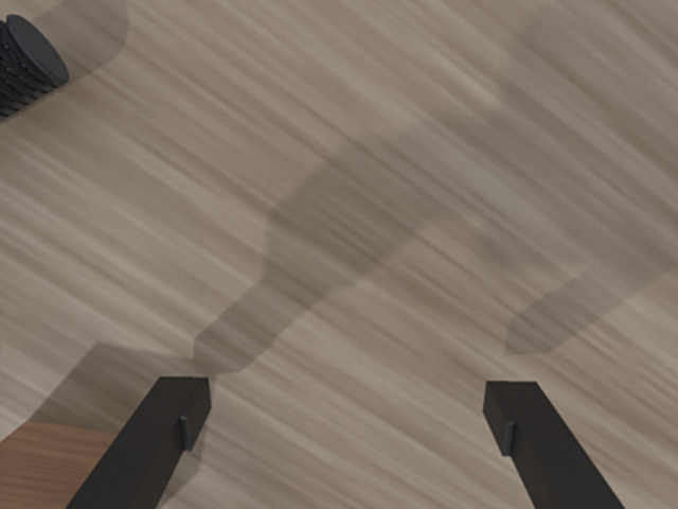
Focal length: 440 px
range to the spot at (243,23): 11.0 centimetres.
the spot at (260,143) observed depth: 11.4 centimetres.
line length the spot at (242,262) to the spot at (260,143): 3.1 centimetres.
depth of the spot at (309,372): 12.3 centimetres.
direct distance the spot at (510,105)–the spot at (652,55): 4.0 centimetres.
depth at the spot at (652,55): 11.6 centimetres.
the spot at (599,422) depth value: 13.1 centimetres.
